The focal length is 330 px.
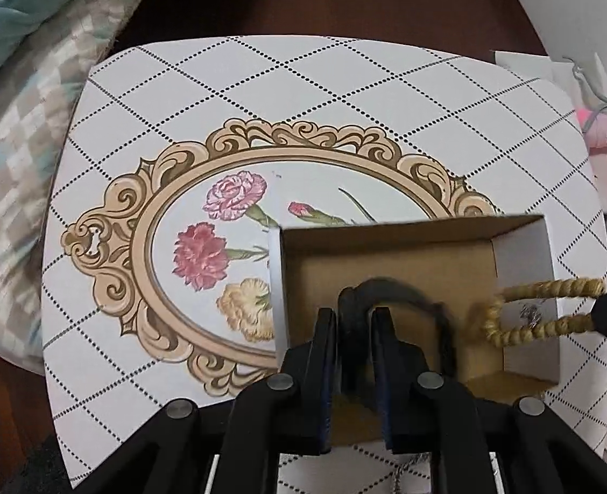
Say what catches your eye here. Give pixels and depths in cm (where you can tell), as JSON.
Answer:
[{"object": "black band", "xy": [390, 290]}, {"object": "open cardboard box", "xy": [401, 247]}, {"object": "table", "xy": [293, 91], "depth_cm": 26.2}]

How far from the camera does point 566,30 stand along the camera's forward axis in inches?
23.71

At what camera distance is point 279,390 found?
84mm

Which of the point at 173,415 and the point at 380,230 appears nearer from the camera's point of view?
the point at 173,415

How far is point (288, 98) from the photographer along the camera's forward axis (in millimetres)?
261

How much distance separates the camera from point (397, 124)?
0.852 ft

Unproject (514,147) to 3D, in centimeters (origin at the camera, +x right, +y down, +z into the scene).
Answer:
(20.2, -9.6, 26.2)

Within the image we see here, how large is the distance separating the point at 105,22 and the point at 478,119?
1.489ft

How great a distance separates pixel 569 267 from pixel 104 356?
42.1 centimetres

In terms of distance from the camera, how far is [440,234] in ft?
0.688

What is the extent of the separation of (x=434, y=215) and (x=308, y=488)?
24.2 centimetres

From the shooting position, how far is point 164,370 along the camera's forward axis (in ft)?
0.726

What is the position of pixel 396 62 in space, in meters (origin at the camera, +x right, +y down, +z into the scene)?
(0.085, -0.177, 0.272)

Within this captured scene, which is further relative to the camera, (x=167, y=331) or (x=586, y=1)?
(x=586, y=1)

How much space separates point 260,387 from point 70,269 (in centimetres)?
23.7

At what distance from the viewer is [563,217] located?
0.251m

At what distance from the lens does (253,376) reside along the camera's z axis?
0.731 feet

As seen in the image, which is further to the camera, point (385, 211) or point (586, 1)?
point (586, 1)
